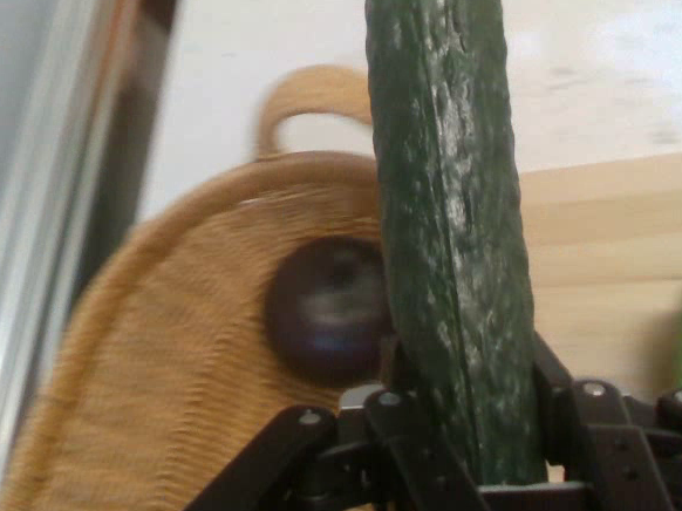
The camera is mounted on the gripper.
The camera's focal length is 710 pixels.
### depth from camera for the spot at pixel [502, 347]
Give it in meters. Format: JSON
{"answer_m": 0.147}

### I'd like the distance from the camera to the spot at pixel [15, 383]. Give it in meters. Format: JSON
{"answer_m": 0.559}

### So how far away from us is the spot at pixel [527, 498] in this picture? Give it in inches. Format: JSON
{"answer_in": 4.4}

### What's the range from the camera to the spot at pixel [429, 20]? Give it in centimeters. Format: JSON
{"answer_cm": 15.3}

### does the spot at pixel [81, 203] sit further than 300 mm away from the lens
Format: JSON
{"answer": true}

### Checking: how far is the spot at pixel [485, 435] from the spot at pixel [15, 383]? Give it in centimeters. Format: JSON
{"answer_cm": 50.7}

